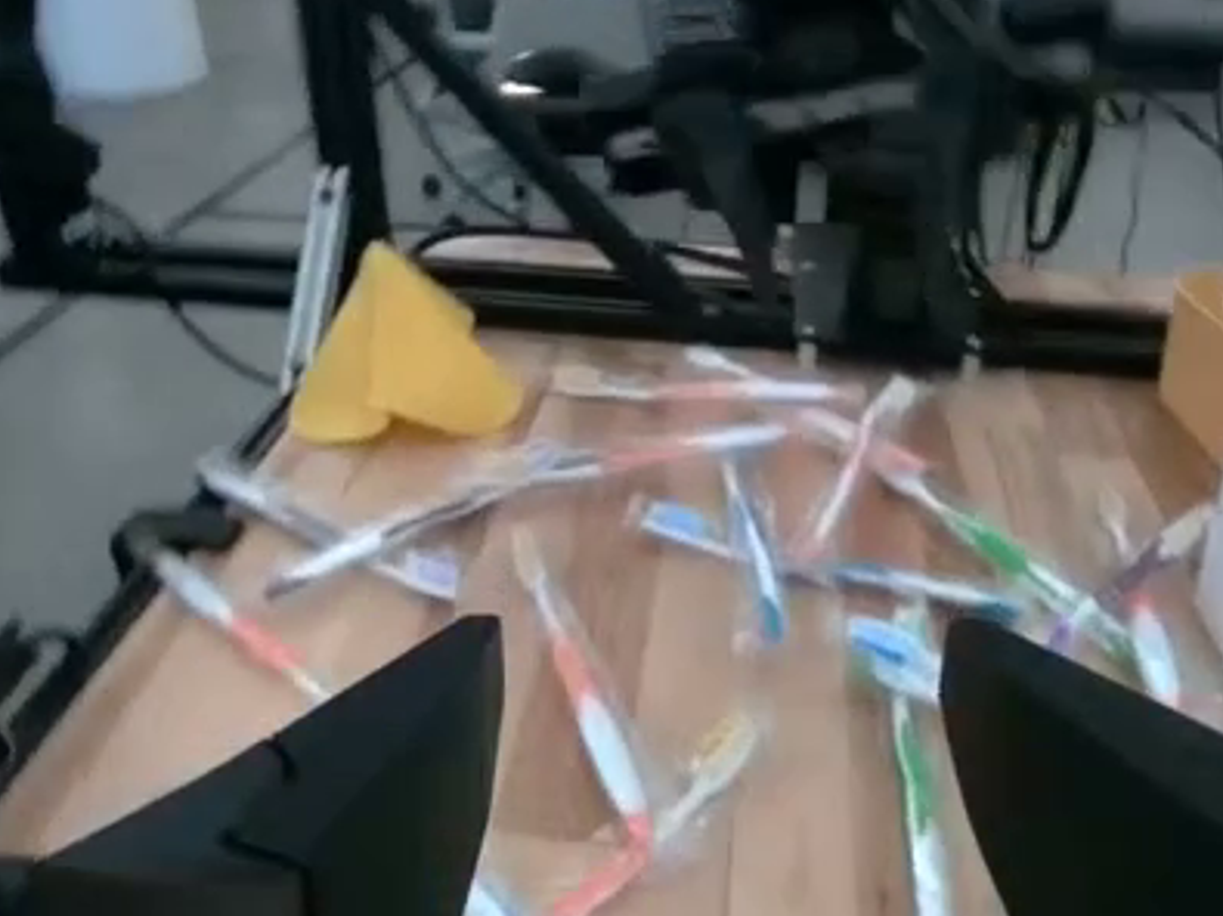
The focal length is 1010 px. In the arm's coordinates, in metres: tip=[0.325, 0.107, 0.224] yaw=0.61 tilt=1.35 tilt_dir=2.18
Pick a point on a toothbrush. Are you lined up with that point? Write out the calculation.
Toothbrush: at (419, 570)
Going straight down, the gripper lands: below the picture
Gap right in the picture ≈ -0.104 m
Gap up in the picture ≈ 0.296 m
Picture right, in the arm's axes = (cos(yaw), sin(yaw)) = (cos(0.61), sin(0.61)) = (0.820, 0.573)
Picture up, in the arm's axes = (-sin(yaw), cos(yaw)) = (-0.573, 0.820)
Move = gap right × picture right + gap up × picture up = -0.104 × (0.820, 0.573) + 0.296 × (-0.573, 0.820) = (-0.255, 0.183) m
Goal = tip + move = (0.325, 0.107) + (-0.255, 0.183) = (0.070, 0.290) m
Distance to move = √((-0.255)² + 0.183²) = 0.314 m
Lined up (within 0.02 m)? 0.314 ≥ 0.02, so no
